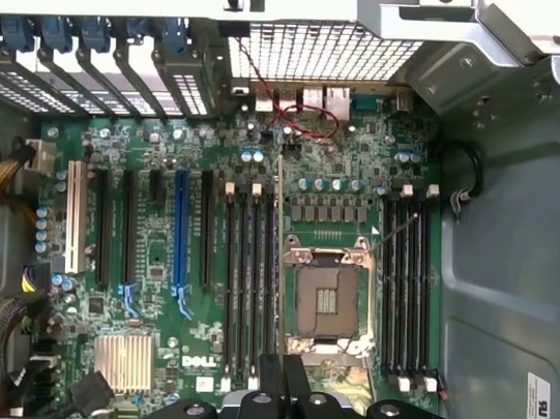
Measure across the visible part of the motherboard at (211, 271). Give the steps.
Physical size ≈ 30.5 cm
Edge pixels: (52, 288), (439, 248)
Size in the image = sqrt((439 - 52)^2 + (288 - 248)^2) = 389 px
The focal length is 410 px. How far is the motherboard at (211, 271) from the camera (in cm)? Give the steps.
Depth = focal length * physical size / size in the image = 410 * 30.5 / 389 = 32.1 cm
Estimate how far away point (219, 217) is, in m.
0.325
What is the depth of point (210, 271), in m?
0.319
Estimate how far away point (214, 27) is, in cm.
21.4
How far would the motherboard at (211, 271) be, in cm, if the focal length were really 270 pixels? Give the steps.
Depth = focal length * physical size / size in the image = 270 * 30.5 / 389 = 21.2 cm
